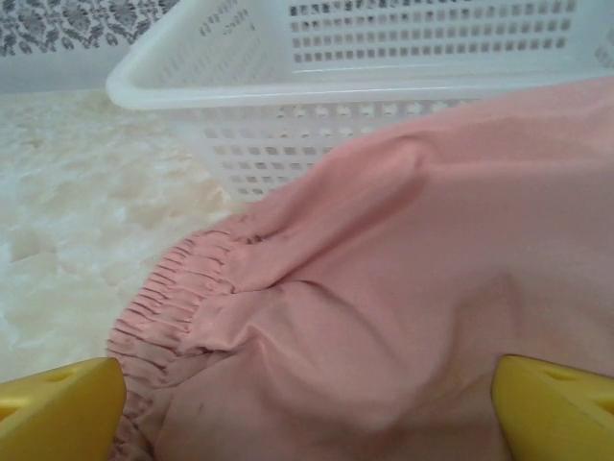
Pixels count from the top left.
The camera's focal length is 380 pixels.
depth to pixel column 42, row 382: 7.6 cm.
pixel column 88, row 206 depth (from camera): 29.7 cm.
distance camera to pixel column 73, row 315: 22.7 cm.
